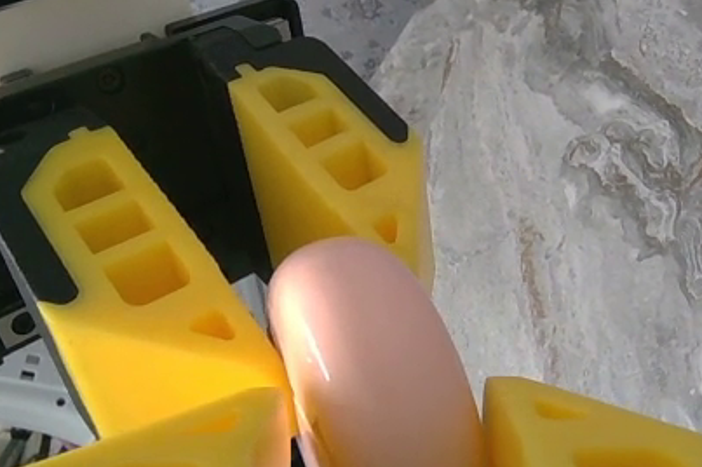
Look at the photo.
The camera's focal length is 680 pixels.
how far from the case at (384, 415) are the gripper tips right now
0.013 m away.

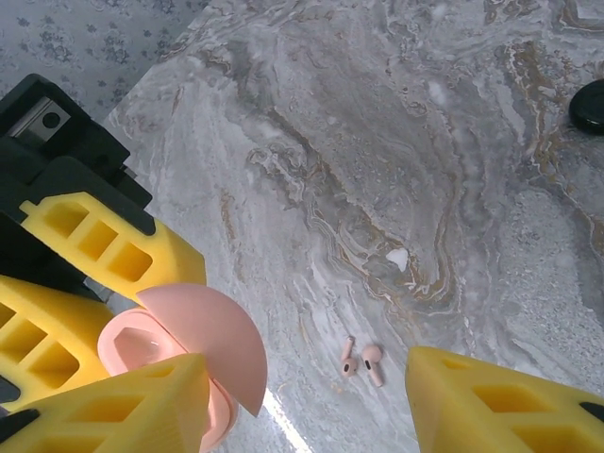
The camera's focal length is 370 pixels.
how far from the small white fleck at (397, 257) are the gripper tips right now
0.258 m away.

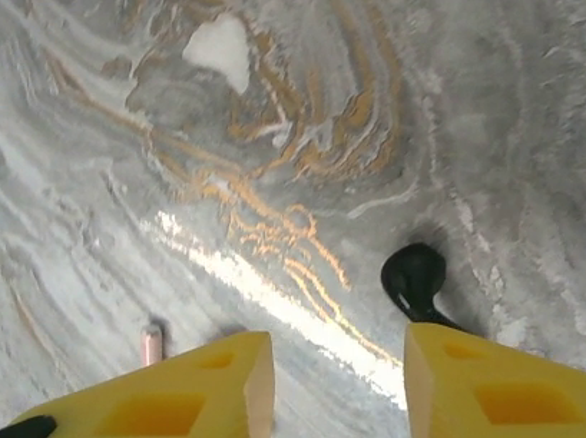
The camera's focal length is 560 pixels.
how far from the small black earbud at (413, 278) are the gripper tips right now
0.048 m away.

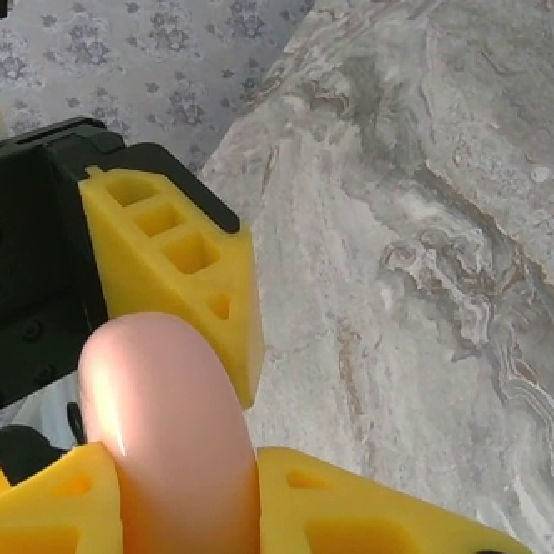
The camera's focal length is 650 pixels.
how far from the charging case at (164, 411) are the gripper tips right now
0.016 m away.

